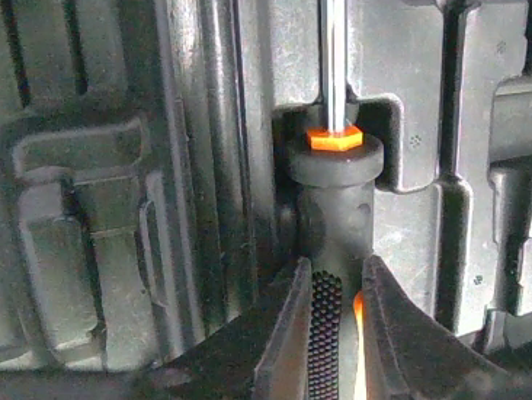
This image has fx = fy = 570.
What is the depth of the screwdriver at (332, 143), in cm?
13.6
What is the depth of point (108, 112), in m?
0.120
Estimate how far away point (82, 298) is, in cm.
12.7
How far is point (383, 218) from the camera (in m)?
0.152
